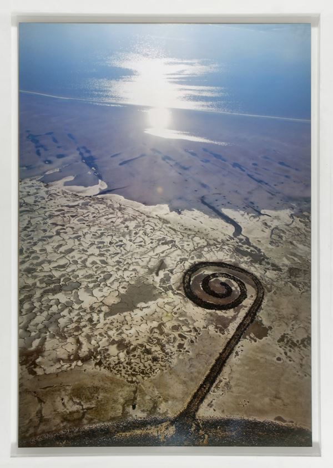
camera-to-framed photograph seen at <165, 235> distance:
1.9 m
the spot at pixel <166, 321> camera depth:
1.9 m
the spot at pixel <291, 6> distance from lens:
1.9 m
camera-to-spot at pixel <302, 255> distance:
1.9 m
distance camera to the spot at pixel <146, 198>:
1.9 m
